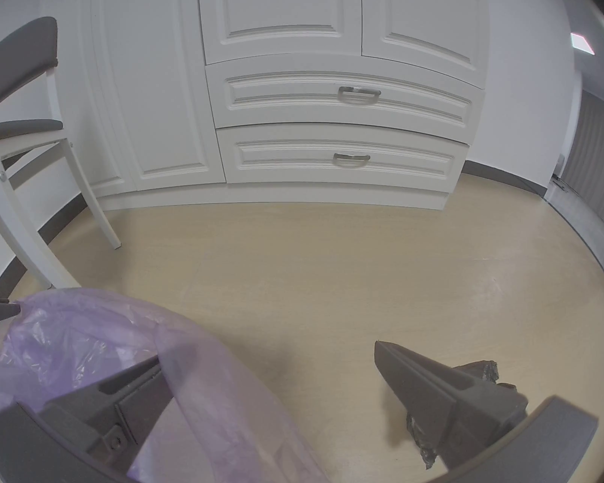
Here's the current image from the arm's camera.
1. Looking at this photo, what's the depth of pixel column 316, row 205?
The depth is 65.6 cm.
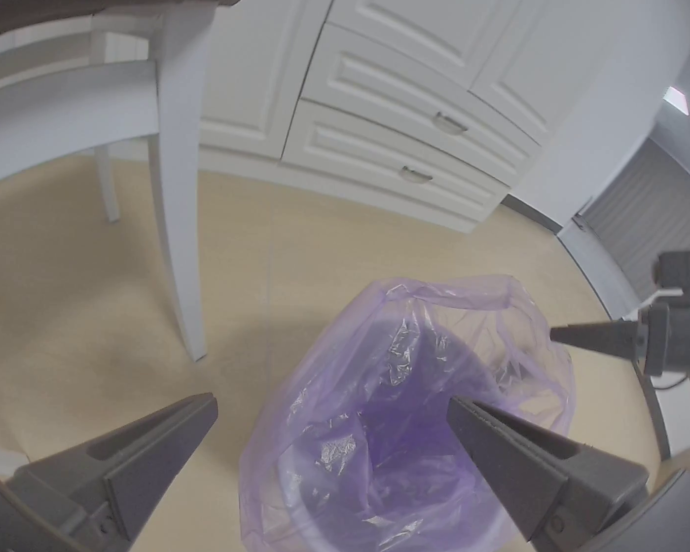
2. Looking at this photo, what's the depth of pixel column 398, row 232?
The depth is 80.1 cm.
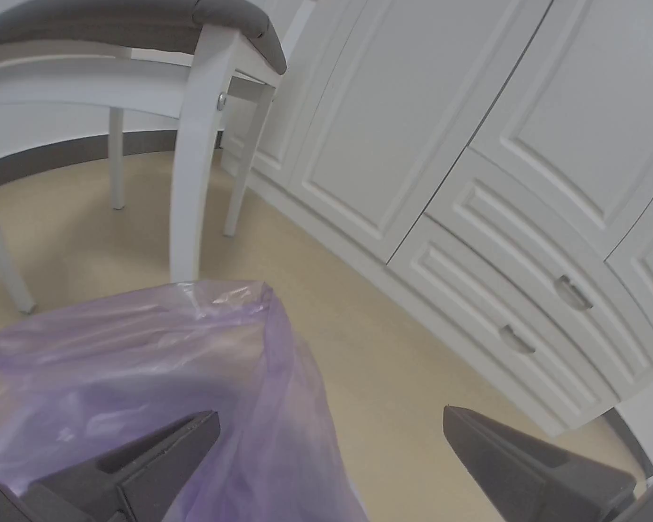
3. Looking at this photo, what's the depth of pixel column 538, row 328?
The depth is 46.3 cm.
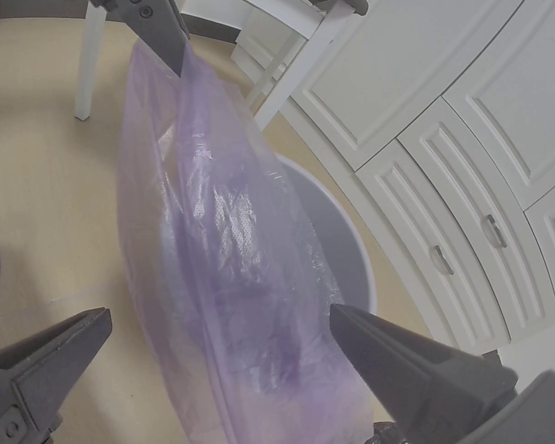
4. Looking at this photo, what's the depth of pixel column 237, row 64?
The depth is 95.1 cm.
